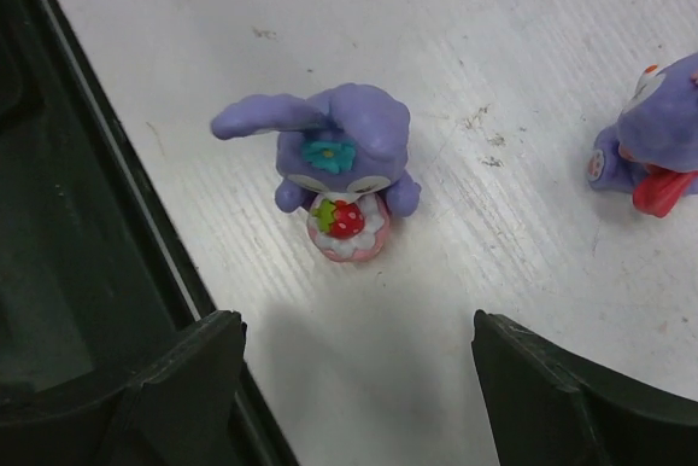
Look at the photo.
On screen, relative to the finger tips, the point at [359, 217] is higher.
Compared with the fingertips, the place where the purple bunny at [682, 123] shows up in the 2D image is higher.
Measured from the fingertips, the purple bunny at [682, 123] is 10 cm away.
